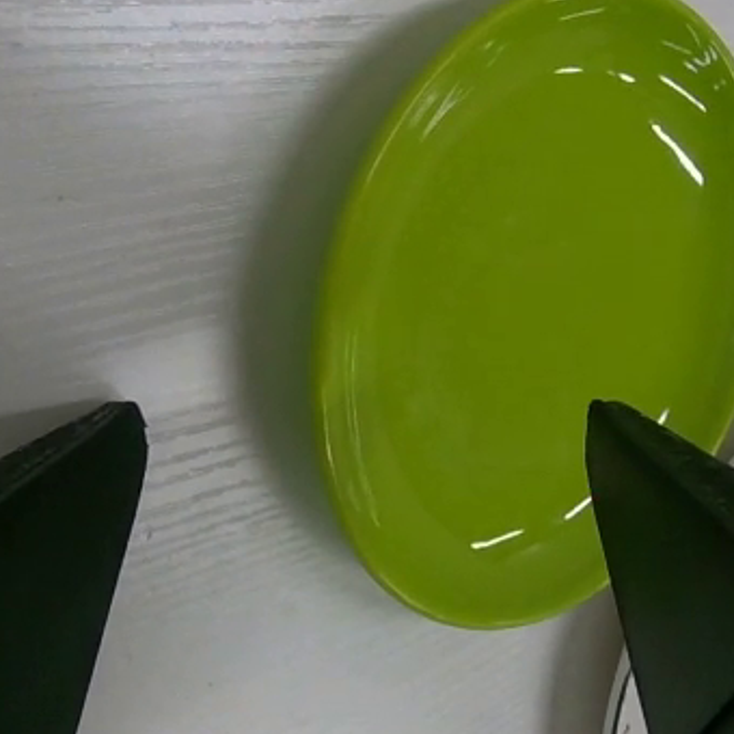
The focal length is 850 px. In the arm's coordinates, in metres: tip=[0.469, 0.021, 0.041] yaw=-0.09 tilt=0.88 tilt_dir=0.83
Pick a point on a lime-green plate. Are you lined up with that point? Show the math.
Lime-green plate: at (547, 292)
Where the gripper would land if it went straight down: (319, 401)
Error right in the image ≈ 0.068 m
Error up in the image ≈ 0.011 m
Image right, in the arm's axes = (cos(yaw), sin(yaw)) = (cos(-0.09), sin(-0.09)) = (0.996, -0.090)
Image up, in the arm's axes = (-sin(yaw), cos(yaw)) = (0.090, 0.996)
Move = error right × image right + error up × image up = 0.068 × (0.996, -0.090) + 0.011 × (0.090, 0.996) = (0.069, 0.005) m
Goal = tip + move = (0.469, 0.021) + (0.069, 0.005) = (0.538, 0.026) m
Length of the move = √(0.069² + 0.005²) = 0.069 m
Lined up (within 0.02 m)? 0.069 ≥ 0.02, so no
